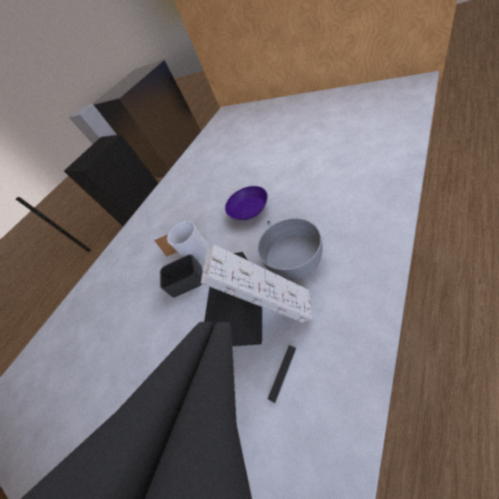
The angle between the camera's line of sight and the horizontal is 48°.
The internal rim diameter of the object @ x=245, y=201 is 0.118 metres.
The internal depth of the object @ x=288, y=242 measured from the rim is 0.048 metres.
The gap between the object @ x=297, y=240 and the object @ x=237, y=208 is 0.085 metres.
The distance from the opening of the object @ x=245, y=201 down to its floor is 0.025 metres.
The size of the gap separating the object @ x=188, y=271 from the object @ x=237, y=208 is 0.140 metres.
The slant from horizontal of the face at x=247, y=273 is 58°.
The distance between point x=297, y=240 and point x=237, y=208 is 0.217 metres.
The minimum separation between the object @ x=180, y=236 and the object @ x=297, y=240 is 0.161 metres.
